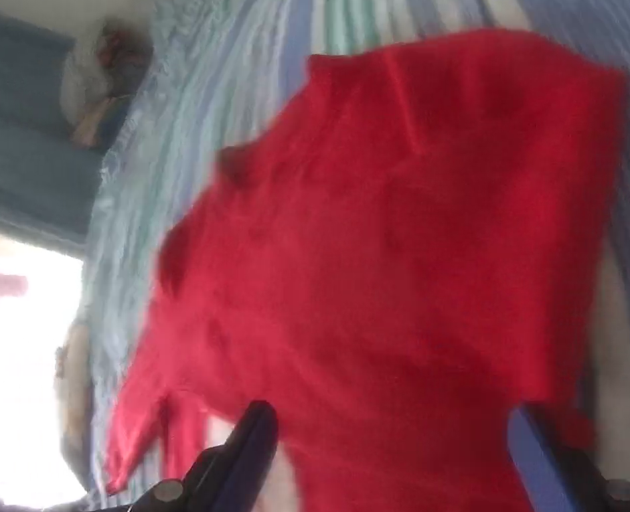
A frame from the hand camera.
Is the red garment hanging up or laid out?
The red garment is laid out on a striped cloth.
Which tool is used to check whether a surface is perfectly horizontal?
A spirit level
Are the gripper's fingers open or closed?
Open, with fingers apart
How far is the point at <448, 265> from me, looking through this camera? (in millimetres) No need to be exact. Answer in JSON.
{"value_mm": 133}
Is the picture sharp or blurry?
Blurry and soft
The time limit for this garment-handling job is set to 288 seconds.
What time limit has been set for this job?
The time limit is 288 seconds.
